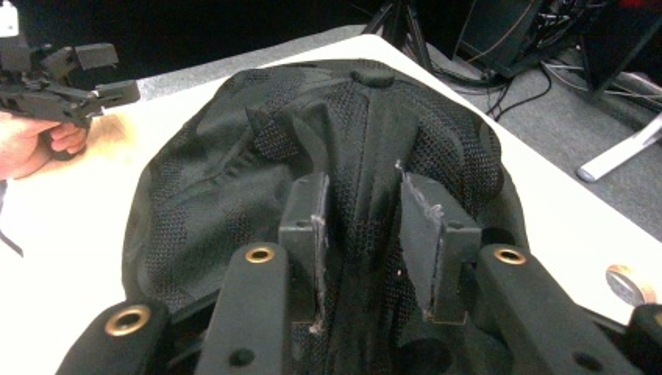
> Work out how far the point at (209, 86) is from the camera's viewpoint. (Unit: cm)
Roughly 52.8 centimetres.
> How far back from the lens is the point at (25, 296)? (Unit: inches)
Estimated at 12.5 inches.
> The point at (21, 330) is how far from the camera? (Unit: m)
That's 0.299 metres.
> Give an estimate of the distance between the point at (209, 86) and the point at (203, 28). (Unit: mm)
Straight line: 989 millimetres.
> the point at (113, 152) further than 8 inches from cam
yep
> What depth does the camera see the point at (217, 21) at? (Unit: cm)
Its depth is about 134.9 centimetres.
